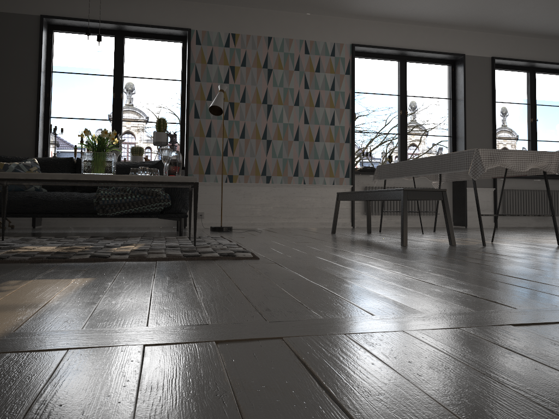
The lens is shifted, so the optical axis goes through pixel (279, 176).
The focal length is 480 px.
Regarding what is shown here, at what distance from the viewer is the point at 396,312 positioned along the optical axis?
142 centimetres

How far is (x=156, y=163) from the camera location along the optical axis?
203 inches

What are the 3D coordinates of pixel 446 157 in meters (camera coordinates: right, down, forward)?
(1.48, -0.16, 4.27)

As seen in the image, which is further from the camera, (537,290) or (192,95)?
(192,95)

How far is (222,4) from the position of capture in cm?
651

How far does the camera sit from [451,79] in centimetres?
750

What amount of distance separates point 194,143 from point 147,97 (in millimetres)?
31807

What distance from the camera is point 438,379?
34.9 inches

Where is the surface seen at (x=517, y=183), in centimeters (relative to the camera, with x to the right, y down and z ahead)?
(383, 11, 777)

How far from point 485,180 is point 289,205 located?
3091 millimetres

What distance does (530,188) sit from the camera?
25.7ft

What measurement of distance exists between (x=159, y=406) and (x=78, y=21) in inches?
245

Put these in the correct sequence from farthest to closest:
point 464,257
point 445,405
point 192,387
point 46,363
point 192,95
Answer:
point 192,95, point 464,257, point 46,363, point 192,387, point 445,405

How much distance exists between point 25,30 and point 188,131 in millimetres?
2299

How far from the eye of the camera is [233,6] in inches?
258

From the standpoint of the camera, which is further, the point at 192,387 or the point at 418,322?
the point at 418,322

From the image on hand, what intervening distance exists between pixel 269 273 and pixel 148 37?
5110 mm

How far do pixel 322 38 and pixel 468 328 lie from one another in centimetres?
605

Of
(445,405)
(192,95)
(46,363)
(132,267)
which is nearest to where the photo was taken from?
(445,405)

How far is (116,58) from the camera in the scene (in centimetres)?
635

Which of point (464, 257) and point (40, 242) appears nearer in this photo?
point (464, 257)

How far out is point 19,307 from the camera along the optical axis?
1442 mm

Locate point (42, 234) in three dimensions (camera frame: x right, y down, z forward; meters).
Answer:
(-2.32, 0.57, 4.73)
